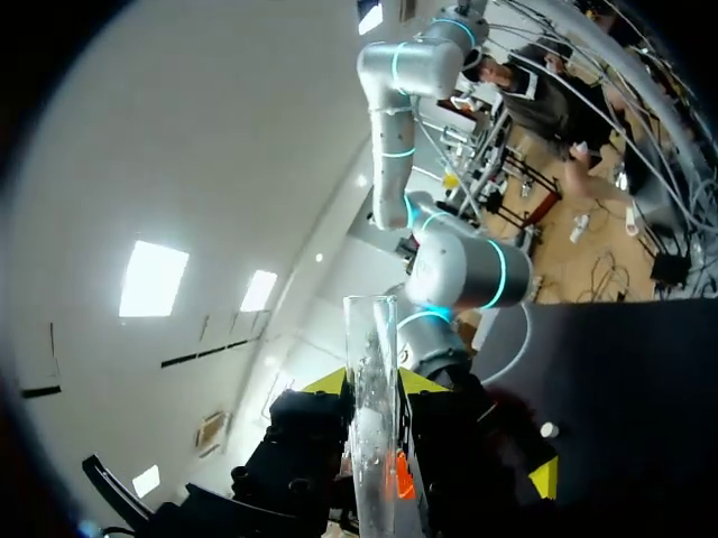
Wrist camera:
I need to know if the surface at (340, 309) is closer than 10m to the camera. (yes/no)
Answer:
yes
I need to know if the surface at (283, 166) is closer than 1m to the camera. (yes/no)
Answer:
no
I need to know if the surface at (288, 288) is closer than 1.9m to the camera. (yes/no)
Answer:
no
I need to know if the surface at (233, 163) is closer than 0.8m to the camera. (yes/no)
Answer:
no
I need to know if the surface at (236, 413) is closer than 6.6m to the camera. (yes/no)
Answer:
yes
